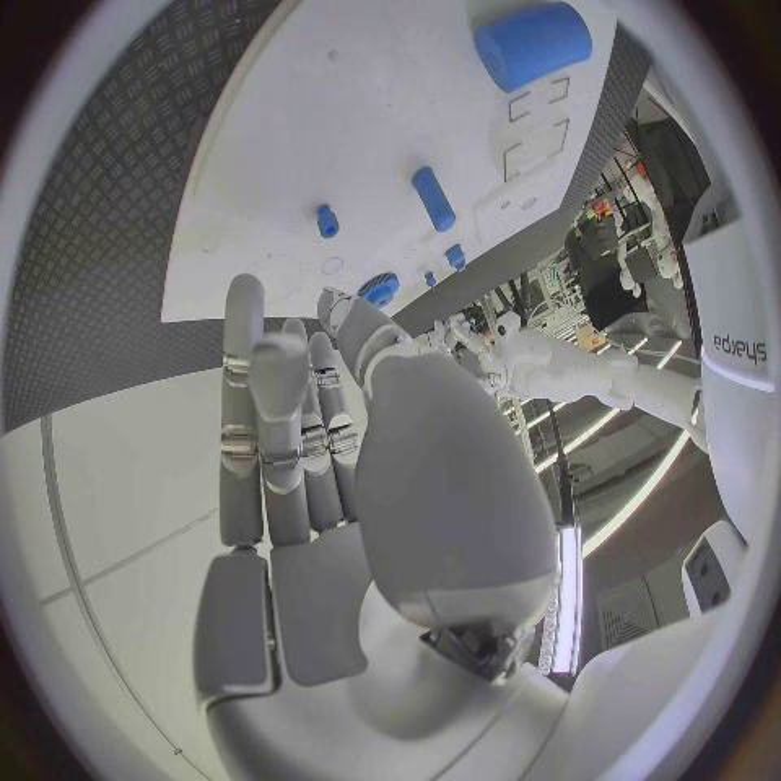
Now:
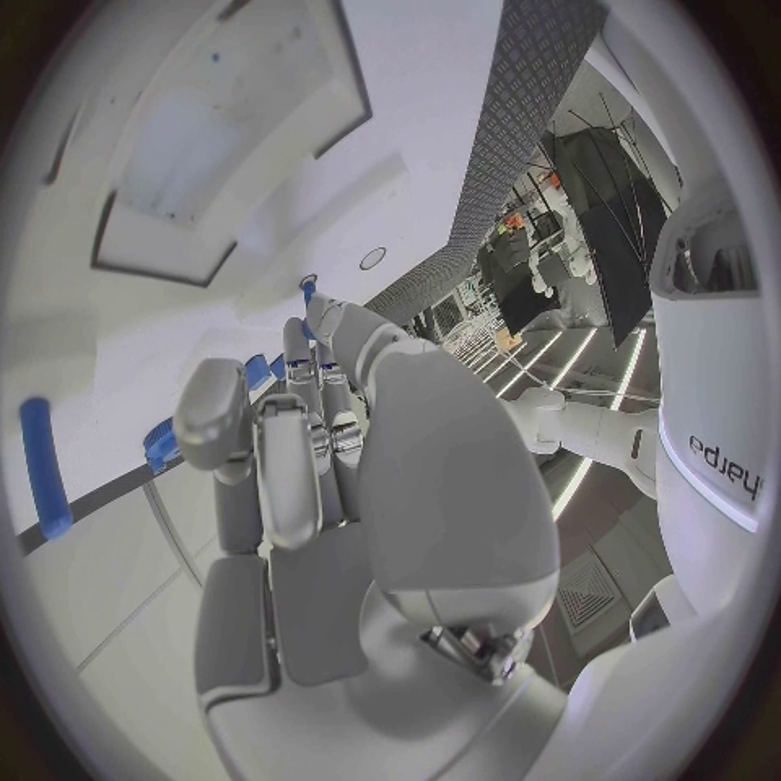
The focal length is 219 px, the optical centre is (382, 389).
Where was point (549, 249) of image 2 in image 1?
[637, 243]
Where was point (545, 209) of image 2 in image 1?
[633, 198]
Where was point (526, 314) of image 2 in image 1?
[611, 313]
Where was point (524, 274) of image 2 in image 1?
[612, 266]
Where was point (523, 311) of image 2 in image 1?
[608, 309]
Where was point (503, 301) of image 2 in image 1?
[589, 295]
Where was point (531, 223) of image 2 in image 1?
[619, 211]
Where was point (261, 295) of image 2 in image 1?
[487, 191]
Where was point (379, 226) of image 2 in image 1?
[539, 177]
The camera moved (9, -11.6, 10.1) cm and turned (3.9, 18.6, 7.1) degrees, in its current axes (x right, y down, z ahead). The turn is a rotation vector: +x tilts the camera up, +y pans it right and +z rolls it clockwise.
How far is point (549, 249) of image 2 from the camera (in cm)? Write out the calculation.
In image 1: (637, 243)
Lens distortion: too large to triangulate
Depth ≈ 142.8 cm
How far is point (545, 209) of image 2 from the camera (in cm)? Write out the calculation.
In image 1: (633, 198)
Lens distortion: too large to triangulate
Depth ≈ 128.3 cm
